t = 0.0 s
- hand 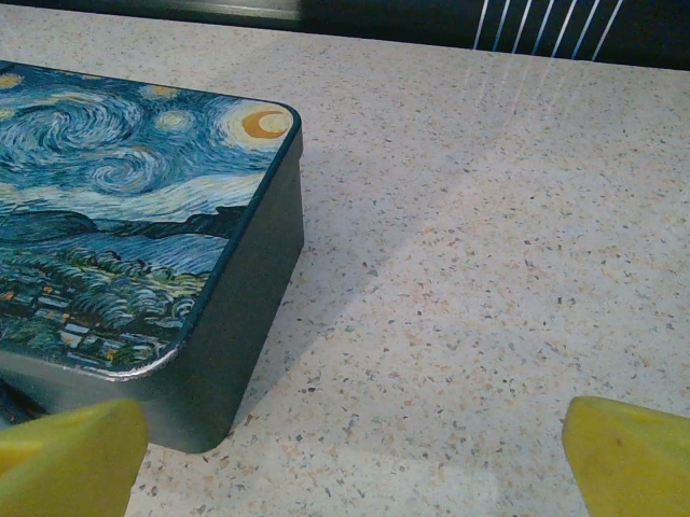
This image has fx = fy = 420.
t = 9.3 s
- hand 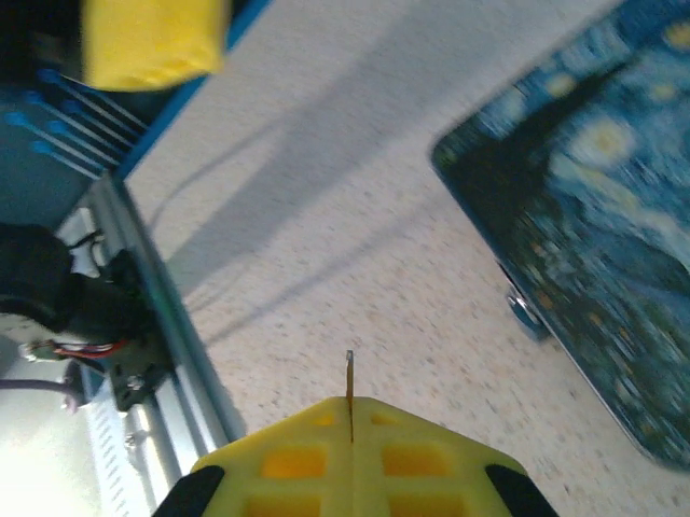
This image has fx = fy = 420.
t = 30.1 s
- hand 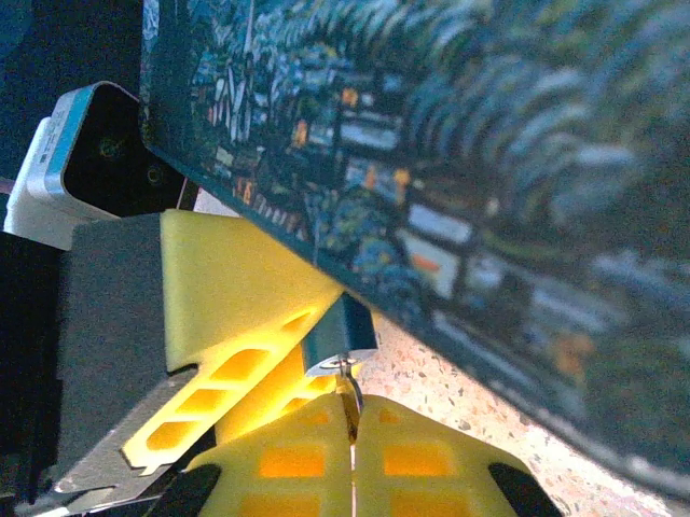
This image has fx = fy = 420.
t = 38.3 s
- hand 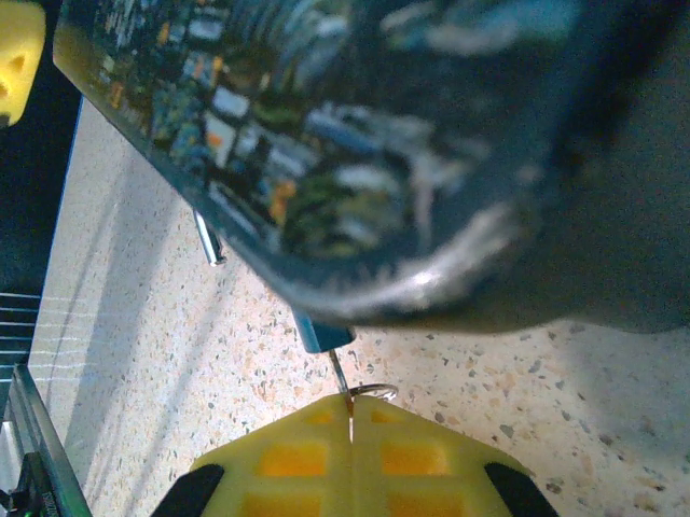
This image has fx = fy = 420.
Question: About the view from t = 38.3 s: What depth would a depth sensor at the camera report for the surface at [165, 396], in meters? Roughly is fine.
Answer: around 0.21 m

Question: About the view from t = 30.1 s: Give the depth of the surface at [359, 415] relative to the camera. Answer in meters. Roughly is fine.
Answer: around 0.08 m

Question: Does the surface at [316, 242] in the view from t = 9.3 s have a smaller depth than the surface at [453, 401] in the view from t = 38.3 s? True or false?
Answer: false

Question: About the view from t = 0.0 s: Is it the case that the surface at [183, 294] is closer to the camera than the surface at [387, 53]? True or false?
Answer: true

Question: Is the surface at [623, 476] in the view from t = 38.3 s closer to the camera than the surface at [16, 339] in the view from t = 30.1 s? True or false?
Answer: true

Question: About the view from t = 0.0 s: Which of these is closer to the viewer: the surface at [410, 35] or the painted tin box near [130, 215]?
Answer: the painted tin box near [130, 215]

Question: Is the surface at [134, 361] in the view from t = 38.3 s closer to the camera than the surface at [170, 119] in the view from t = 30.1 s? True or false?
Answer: false

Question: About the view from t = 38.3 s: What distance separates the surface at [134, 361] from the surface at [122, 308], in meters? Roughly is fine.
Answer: around 0.05 m

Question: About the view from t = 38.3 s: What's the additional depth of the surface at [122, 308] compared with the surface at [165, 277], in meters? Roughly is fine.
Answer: around 0.04 m

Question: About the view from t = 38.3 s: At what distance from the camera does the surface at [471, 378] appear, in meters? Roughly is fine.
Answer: around 0.10 m

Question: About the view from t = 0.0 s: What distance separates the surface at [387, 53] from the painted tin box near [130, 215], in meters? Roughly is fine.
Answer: around 0.32 m

